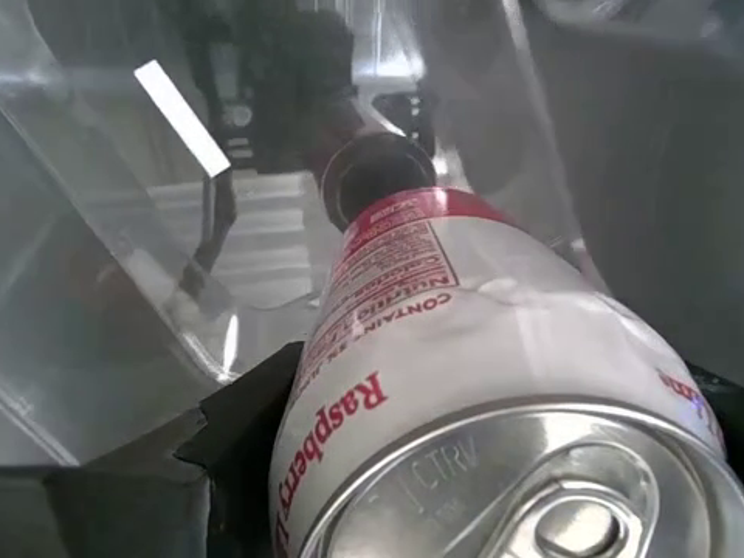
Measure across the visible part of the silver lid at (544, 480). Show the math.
Physical span ≈ 4.8 cm
Edges: (355, 480), (735, 480)
Span in the image = 735 - 355 = 380 px
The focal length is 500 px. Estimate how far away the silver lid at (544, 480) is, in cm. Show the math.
Depth = focal length * physical span / span in the image = 500 * 4.8 / 380 = 6.3 cm
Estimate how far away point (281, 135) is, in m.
0.201
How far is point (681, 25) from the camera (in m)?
0.211
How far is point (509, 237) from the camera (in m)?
0.102
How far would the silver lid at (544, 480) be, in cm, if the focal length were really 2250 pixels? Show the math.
Depth = focal length * physical span / span in the image = 2250 * 4.8 / 380 = 28.4 cm
